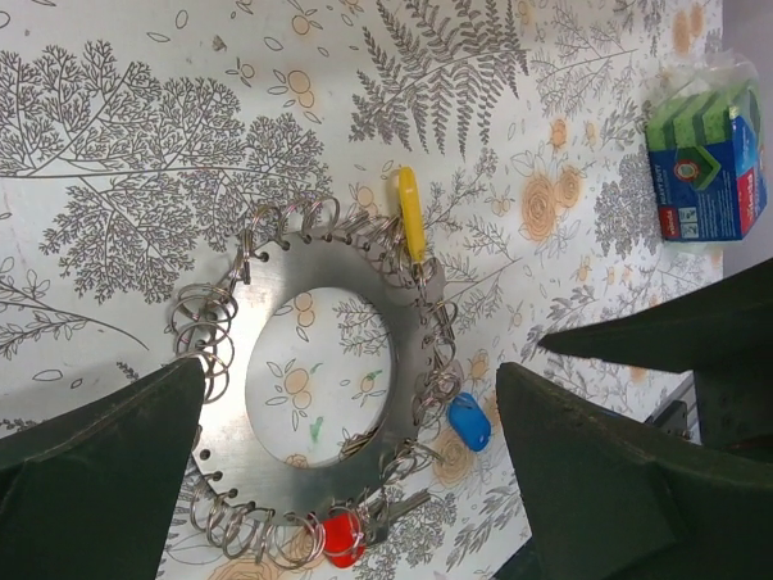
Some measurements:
Sliding the blue tag seen at 469,422 toward the red tag seen at 341,526? Push it left or right, as the camera sees it?

left

With y measured downward from the top of the image, whose center has the higher y number, the red tag seen at 341,526 or the blue tag seen at 469,422?

the red tag

Sliding the red tag seen at 341,526 away from the blue tag seen at 469,422? Push it right or left, as the camera sees it?

left

